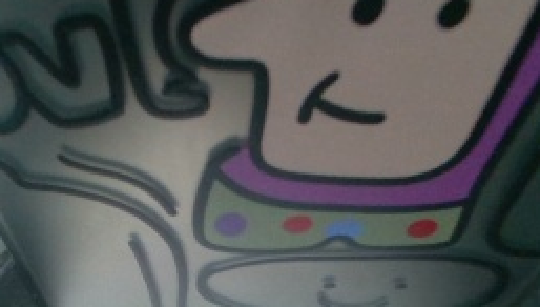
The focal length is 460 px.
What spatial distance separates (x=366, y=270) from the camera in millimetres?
67

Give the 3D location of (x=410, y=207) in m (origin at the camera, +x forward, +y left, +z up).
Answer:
(0.059, -0.017, -0.007)

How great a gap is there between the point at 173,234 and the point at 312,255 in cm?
2.0

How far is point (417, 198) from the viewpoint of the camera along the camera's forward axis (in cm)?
5.8

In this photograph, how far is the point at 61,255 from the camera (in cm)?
6.2

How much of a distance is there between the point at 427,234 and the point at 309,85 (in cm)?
2.9

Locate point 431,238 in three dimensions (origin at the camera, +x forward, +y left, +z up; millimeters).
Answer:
(63, -21, -11)

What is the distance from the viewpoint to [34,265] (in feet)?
0.208

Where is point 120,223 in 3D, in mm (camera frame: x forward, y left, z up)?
(59, 20, -9)

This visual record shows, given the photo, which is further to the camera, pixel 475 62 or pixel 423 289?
pixel 423 289

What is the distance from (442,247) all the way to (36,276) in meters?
0.060

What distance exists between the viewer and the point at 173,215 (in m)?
0.058

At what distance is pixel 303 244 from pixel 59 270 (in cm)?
3.7

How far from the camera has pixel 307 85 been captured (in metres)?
0.047

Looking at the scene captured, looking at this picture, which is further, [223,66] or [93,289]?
[93,289]

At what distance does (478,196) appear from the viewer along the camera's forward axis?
5.9cm

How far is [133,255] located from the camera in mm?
63

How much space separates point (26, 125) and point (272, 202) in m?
0.030

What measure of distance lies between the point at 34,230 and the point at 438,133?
0.052m

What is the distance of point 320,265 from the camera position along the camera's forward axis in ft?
0.217

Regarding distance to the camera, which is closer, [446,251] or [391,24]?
[391,24]
